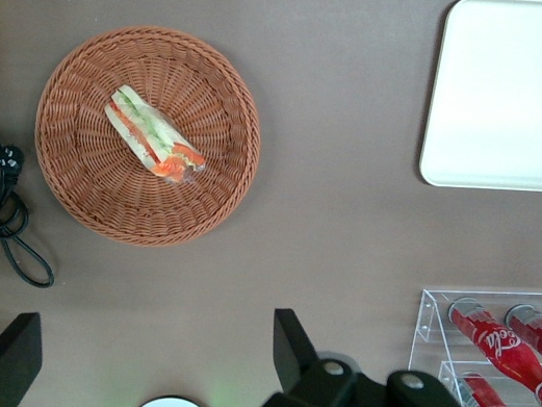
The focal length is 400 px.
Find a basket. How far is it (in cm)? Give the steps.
Pixel: (82, 177)
Endpoints: (34, 136), (259, 136)
Apparent size = 259 - 34 = 225 px
True size: about 29.2 cm
Distance from the camera = focal length * true size / apparent size = 400 * 29.2 / 225 = 51.9 cm
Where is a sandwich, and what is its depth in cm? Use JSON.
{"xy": [151, 133], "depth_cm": 47.0}
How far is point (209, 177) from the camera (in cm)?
57.7
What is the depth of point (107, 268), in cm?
62.4
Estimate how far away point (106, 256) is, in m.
0.620
